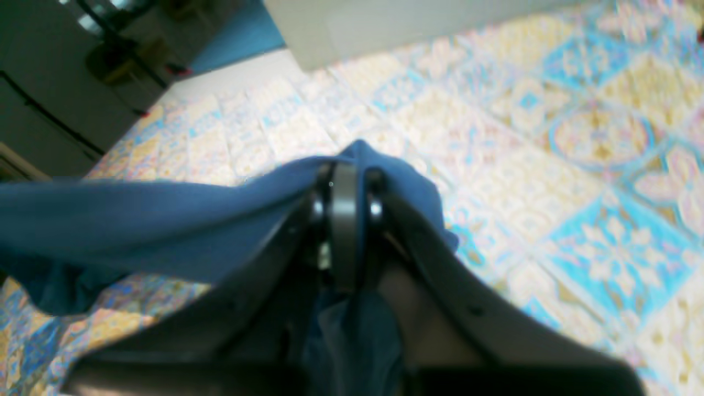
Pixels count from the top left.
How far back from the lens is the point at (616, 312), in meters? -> 0.225 m
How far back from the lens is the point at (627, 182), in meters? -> 0.274 m
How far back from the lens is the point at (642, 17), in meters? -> 0.374 m
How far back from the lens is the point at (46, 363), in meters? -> 0.421 m
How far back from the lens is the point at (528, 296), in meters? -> 0.253 m
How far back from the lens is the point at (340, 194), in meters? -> 0.095 m
